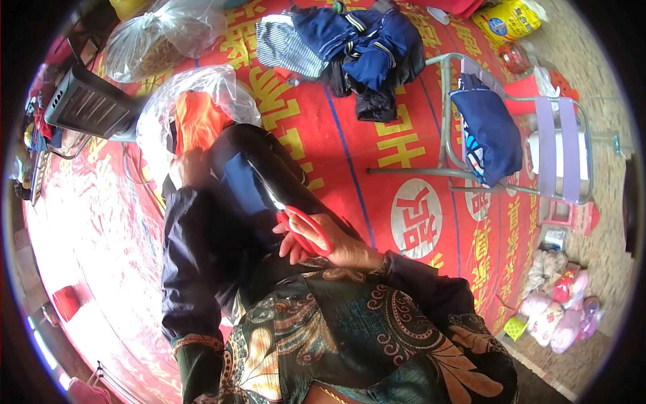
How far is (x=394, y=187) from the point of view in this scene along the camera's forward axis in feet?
2.906

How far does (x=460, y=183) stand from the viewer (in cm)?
97.7

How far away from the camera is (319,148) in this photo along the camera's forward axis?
0.807 meters

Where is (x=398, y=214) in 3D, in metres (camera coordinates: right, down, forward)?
(0.337, 0.041, 0.925)

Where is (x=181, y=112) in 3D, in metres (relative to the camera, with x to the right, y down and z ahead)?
(-0.512, -0.327, 0.541)

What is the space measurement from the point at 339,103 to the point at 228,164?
65.6cm

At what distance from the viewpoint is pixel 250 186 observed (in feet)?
0.993

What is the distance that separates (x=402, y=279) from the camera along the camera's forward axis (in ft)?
0.972

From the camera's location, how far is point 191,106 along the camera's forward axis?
55.3cm

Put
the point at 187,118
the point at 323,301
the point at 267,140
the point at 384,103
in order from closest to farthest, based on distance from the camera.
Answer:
the point at 323,301 < the point at 267,140 < the point at 187,118 < the point at 384,103

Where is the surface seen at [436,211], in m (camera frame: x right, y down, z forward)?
(0.573, 0.035, 0.970)

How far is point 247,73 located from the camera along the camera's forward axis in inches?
27.74

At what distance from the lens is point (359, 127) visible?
825 mm

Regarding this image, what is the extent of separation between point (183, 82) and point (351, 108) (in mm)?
690

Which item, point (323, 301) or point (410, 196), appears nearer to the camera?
point (323, 301)

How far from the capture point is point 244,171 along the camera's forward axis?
0.992 ft

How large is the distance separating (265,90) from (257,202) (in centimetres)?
64.6

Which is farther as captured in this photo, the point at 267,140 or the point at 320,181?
the point at 320,181

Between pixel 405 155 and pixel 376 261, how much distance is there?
0.722 meters

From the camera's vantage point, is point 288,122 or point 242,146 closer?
point 242,146

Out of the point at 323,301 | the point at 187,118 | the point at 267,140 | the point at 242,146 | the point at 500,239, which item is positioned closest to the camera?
the point at 323,301

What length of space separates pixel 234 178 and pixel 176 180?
12.8 centimetres

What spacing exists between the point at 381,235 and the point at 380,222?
61 millimetres
